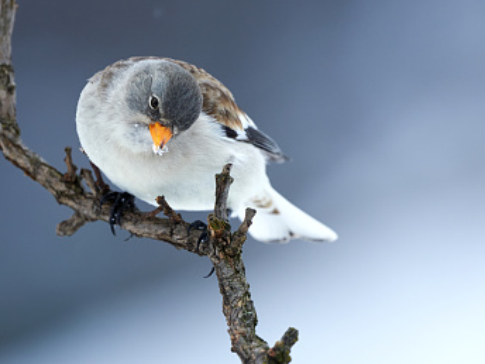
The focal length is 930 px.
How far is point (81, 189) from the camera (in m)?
0.43
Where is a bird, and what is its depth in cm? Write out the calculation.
Pixel: (183, 144)
Endpoints: (88, 82), (336, 237)
Size in pixels = sqrt((336 - 88)**2 + (237 - 82)**2) = 292 px
Physical size ~ 13.0 cm
Depth = focal length * physical size / size in pixels = 930 * 13.0 / 292 = 41.4 cm
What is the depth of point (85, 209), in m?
0.43
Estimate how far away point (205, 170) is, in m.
0.41
